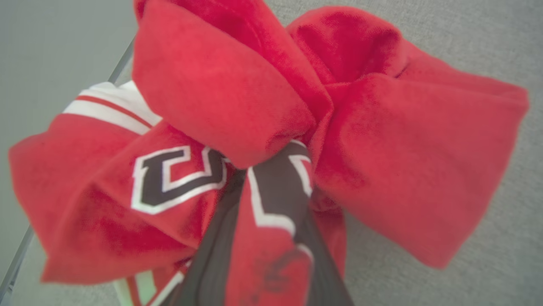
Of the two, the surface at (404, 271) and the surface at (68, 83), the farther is the surface at (68, 83).
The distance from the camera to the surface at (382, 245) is 11 cm.
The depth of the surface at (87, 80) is 44 cm.
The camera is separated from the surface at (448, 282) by 10 cm.
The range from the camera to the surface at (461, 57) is 12 cm.
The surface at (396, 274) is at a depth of 10 cm.
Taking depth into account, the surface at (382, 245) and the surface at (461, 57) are 12 cm apart.
